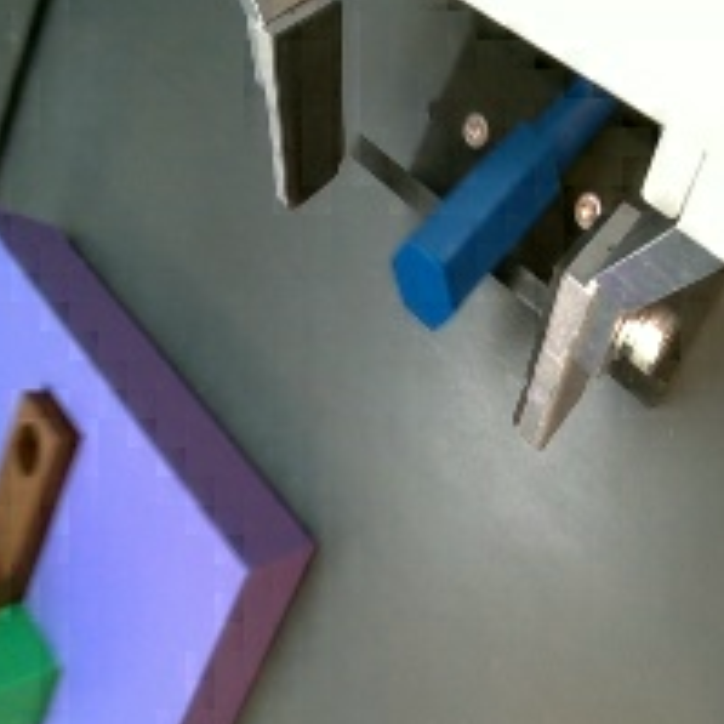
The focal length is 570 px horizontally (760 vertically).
[INFO] est. distance the spot at 329,56 to the spot at 471,674 (mm): 186
[INFO] relative depth the spot at 325,602 wrt the spot at 329,56 (mm): 138
[INFO] the spot at 256,703 depth from viewpoint (mm): 275
[INFO] the spot at 209,474 z-depth (mm): 250
[INFO] measured depth of the spot at 16,594 (mm): 273
[INFO] camera depth of the spot at 471,674 (mm): 227
